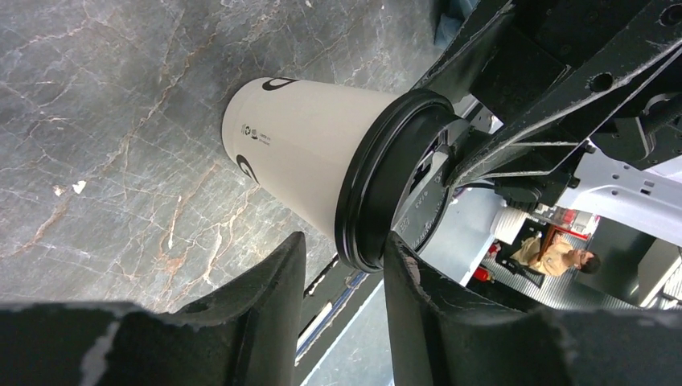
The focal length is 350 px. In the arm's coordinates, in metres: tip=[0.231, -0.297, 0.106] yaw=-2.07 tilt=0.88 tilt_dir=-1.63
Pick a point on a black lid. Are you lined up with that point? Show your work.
Black lid: at (394, 196)
Spot straight below the gripper: (342, 237)
Offset right in the picture: about 0.010 m
Offset up in the picture: about 0.024 m
Picture right, in the arm's axes = (cos(yaw), sin(yaw)) = (cos(-2.07), sin(-2.07)) = (-0.479, -0.878)
Picture up, in the arm's axes = (-sin(yaw), cos(yaw)) = (0.878, -0.479)
Move = offset right * picture right + offset up * picture up = 0.010 * (-0.479, -0.878) + 0.024 * (0.878, -0.479) = (0.016, -0.020) m
Target = tip + move = (0.231, -0.297) + (0.016, -0.020) = (0.247, -0.317) m
Distance to move = sqrt(0.016^2 + (-0.020)^2) = 0.026 m
Lined up (within 0.02 m)? 0.026 >= 0.02, so no
